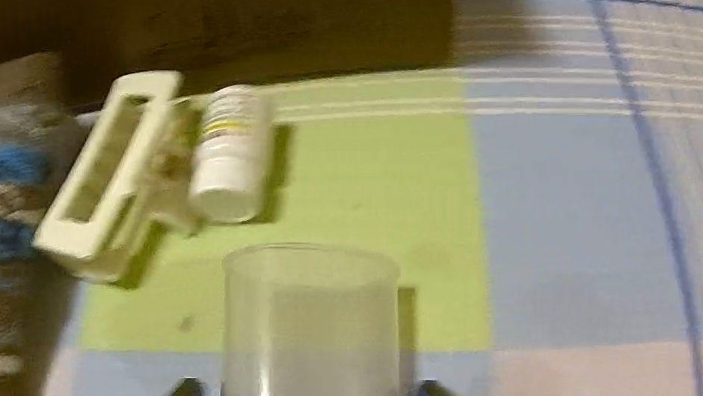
If this photo were rotated 360 degrees, which side would the white hair clip be on, left or right?
Answer: left
If a laser dot intended for the white hair clip fell on the small white bottle near 232,150, would the dot be off to the left or right of where it should be?
Answer: right
For the longest reach from an image edge to the small white bottle near 232,150, should the arm enter from the right or left edge?
Answer: right
